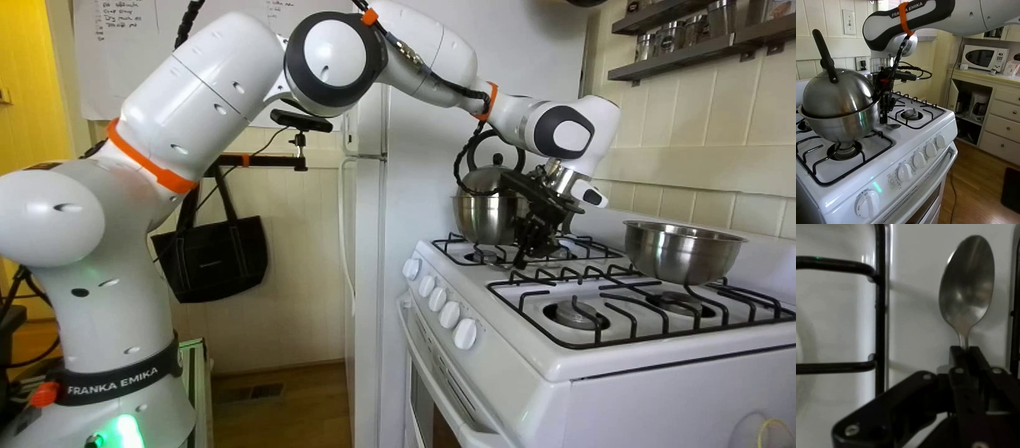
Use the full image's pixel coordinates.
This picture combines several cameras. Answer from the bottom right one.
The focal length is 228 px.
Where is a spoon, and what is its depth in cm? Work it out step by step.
Pixel: (968, 281)
Edges: (952, 327), (985, 238)
Size in pixels = √((985 - 952)² + (327 - 238)²) = 95 px
Real size ≈ 6.4 cm
Distance from the camera = focal length · real size / size in pixels = 228 · 6.4 / 95 = 15.4 cm
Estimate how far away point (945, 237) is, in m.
0.17
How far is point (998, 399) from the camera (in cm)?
10.7
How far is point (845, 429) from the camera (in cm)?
8.4
